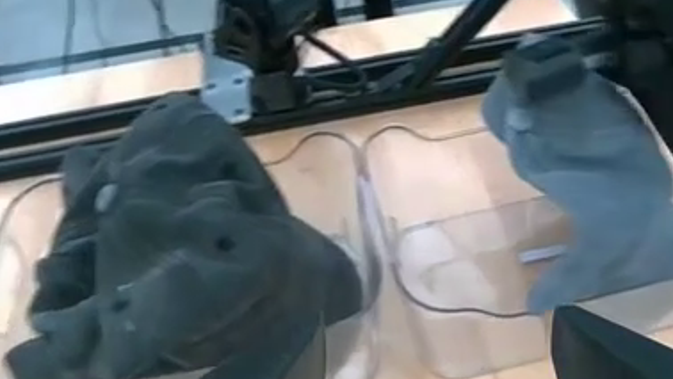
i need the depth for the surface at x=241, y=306 31.9 centimetres
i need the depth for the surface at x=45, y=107 68.1 centimetres
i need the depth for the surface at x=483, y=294 43.5 centimetres
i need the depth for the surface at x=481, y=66 61.3 centimetres
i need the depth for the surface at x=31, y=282 50.9 centimetres
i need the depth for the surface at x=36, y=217 56.4 centimetres
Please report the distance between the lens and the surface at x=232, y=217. 33.1 centimetres
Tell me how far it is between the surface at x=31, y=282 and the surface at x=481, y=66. 47.8 centimetres
